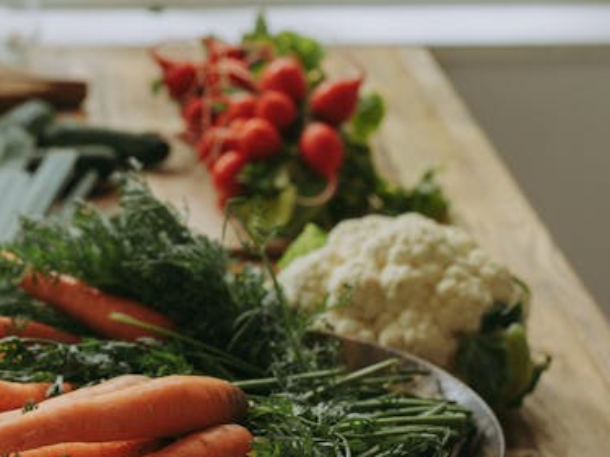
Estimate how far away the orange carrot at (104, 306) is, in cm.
126.7
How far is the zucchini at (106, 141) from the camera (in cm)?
189.6
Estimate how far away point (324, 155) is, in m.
1.689
